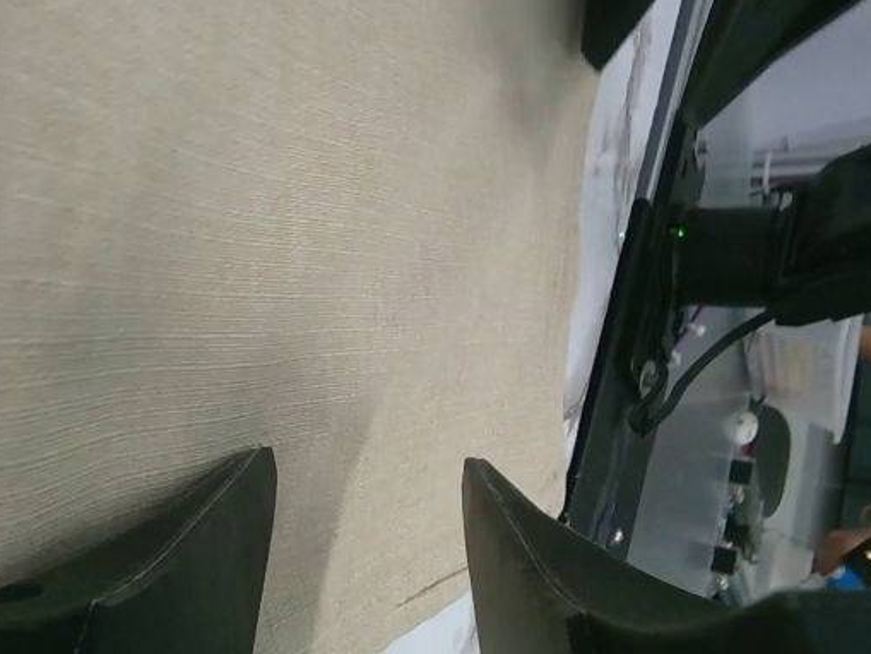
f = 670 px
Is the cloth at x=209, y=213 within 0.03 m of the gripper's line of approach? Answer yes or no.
no

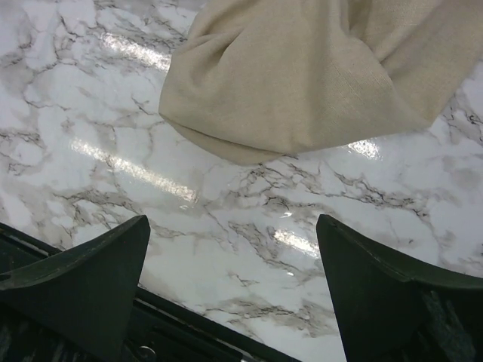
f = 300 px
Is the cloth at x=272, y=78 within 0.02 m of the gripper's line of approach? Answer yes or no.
no

